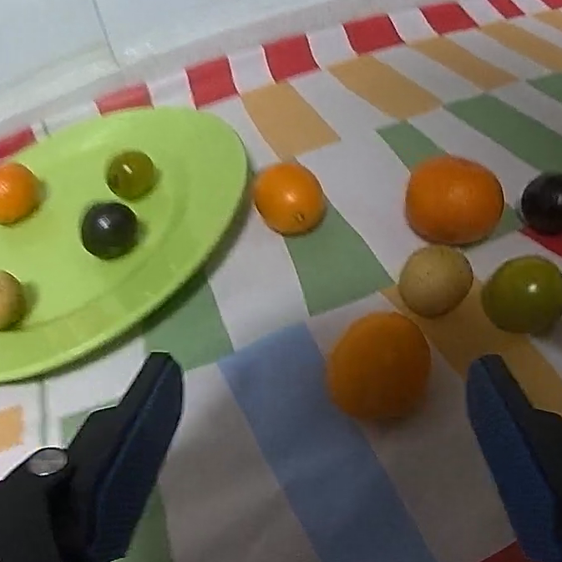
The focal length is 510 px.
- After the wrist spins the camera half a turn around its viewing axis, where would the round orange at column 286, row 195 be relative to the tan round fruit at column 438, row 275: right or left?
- Right
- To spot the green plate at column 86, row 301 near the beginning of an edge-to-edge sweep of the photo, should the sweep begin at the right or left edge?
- Left
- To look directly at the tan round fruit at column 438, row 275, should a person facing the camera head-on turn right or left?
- Left
